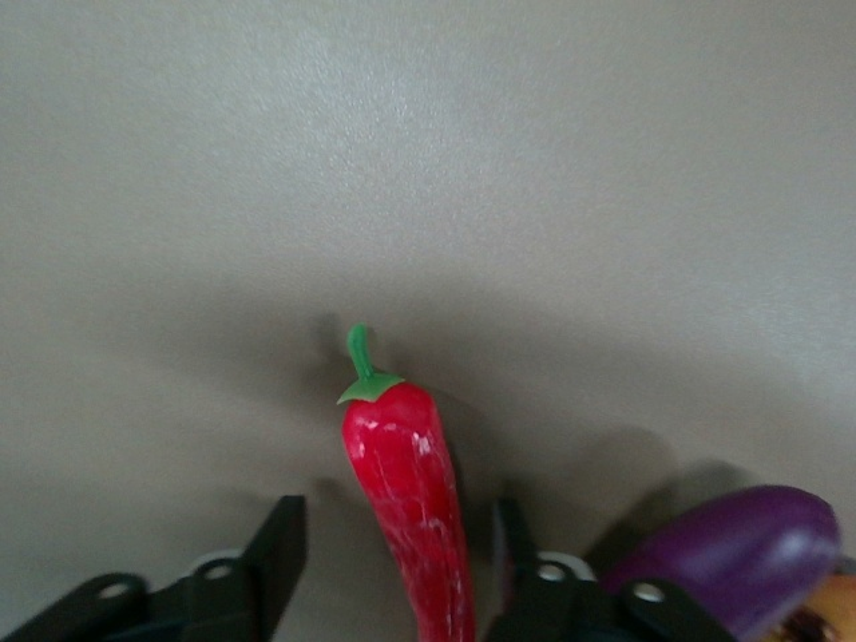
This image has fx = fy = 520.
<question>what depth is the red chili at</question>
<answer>Close to 0.153 metres.</answer>
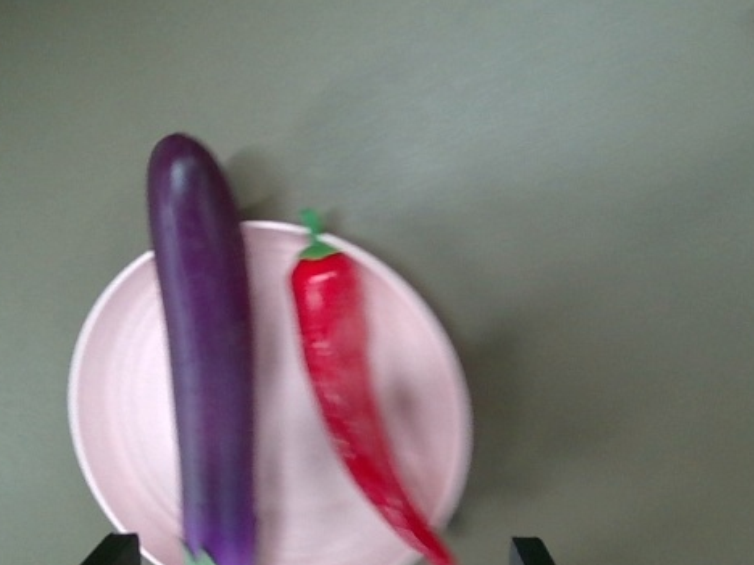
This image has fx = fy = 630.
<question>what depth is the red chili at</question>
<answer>Close to 0.277 metres.</answer>
